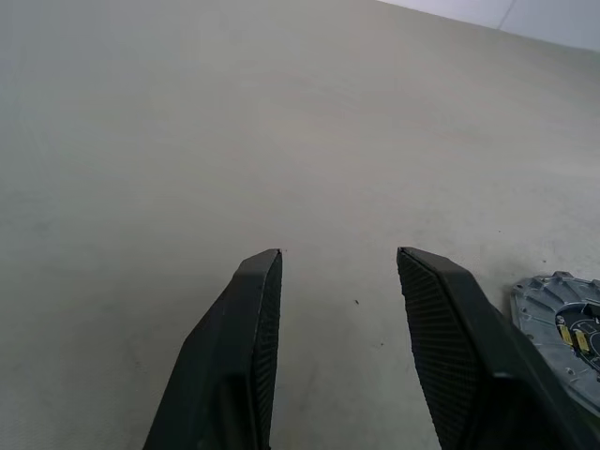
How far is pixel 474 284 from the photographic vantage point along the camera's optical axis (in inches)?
2.89

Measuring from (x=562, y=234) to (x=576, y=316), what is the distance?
0.082 meters

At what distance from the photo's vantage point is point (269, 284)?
0.082m

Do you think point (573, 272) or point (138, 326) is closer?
point (138, 326)

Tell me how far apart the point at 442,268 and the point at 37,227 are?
0.138 metres

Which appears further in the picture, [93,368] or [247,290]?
[93,368]

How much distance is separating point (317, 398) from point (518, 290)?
11.0 centimetres

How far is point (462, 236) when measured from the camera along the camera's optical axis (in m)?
0.191

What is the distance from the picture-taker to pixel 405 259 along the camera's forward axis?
0.314 feet

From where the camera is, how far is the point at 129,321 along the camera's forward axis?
114 mm

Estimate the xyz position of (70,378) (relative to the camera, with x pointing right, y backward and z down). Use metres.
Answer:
(-0.064, -0.103, 0.042)

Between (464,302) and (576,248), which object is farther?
(576,248)

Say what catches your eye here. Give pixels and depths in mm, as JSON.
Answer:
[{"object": "lid", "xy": [562, 323], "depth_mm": 148}]

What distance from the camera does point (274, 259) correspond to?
92 millimetres

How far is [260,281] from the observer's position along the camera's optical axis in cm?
7.8

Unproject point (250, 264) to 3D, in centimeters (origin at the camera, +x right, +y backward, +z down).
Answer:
(-1.2, -8.7, 0.9)

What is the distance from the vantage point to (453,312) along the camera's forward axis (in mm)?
67

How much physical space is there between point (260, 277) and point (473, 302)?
0.042 m
